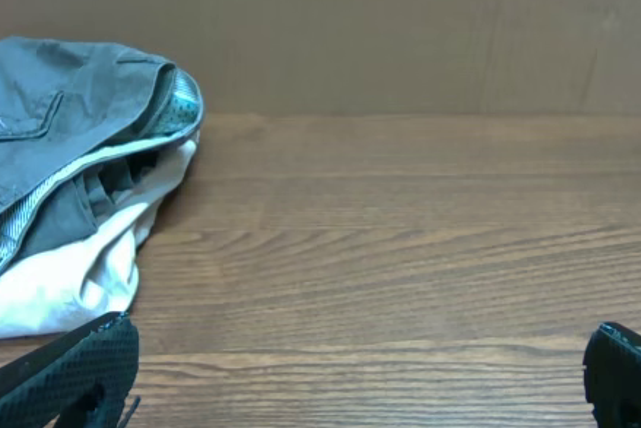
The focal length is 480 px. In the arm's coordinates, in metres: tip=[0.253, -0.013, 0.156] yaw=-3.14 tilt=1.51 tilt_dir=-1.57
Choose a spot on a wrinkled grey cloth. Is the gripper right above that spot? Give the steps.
Wrinkled grey cloth: pixel (24, 124)
Spot straight below the gripper: below the image
Gap right in the image ~ -0.270 m
Gap up in the image ~ 0.278 m
Image right, in the arm's axes = (cos(yaw), sin(yaw)) = (cos(-3.14), sin(-3.14)) = (-1.000, -0.002)
Image up, in the arm's axes = (-sin(yaw), cos(yaw)) = (0.002, -1.000)
Move = gap right * image right + gap up * image up = -0.270 * (-1.000, -0.002) + 0.278 * (0.002, -1.000) = (0.271, -0.277) m
New position = tip + move = (0.253, -0.013) + (0.271, -0.277) = (0.524, -0.290) m
Distance to move = sqrt(0.271**2 + (-0.277)**2) = 0.388 m
Lined up (within 0.02 m)? 0.388 >= 0.02, so no
